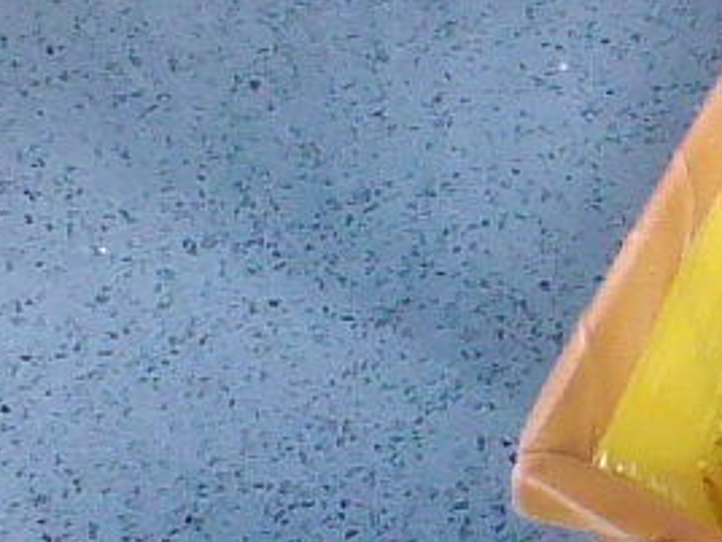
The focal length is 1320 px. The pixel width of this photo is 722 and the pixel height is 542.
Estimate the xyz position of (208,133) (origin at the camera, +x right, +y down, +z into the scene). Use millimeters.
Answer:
(-40, -36, 359)

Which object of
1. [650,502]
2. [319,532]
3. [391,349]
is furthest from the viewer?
[391,349]

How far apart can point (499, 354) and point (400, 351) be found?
0.080 feet

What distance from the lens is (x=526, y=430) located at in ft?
0.733

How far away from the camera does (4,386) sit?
32.4 centimetres

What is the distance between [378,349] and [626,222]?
0.242 ft

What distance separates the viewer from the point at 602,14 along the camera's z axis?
0.376 metres

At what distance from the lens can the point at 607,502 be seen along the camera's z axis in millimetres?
215

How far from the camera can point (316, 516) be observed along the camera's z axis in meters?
0.303

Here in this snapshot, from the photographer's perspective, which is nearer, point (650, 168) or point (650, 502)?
point (650, 502)

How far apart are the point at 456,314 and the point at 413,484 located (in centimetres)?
4.7

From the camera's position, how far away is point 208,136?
358 mm

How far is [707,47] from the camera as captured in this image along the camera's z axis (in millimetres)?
369

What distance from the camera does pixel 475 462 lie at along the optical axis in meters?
0.308

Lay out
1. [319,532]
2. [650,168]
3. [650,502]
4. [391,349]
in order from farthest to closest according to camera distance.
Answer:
1. [650,168]
2. [391,349]
3. [319,532]
4. [650,502]

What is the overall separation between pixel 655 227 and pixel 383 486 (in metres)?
0.097

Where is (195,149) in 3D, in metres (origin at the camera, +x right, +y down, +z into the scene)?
(-0.043, -0.031, 0.356)

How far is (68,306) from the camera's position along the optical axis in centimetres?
33.4

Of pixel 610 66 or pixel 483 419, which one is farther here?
pixel 610 66

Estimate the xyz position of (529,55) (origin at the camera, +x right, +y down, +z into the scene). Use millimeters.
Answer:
(47, -59, 370)

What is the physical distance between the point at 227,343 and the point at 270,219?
0.037 m

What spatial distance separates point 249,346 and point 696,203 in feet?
0.399

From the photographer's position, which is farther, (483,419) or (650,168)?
(650,168)
